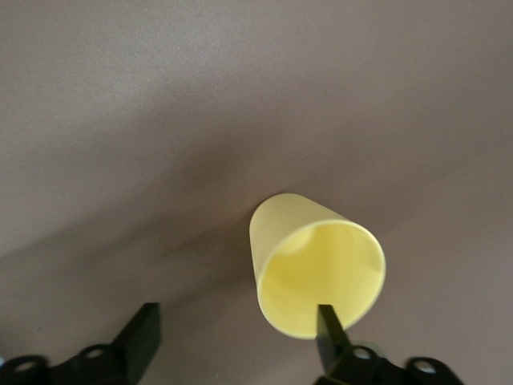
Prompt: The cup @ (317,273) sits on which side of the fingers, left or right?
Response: Right.

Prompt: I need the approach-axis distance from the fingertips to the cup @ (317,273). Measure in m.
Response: 0.071 m.

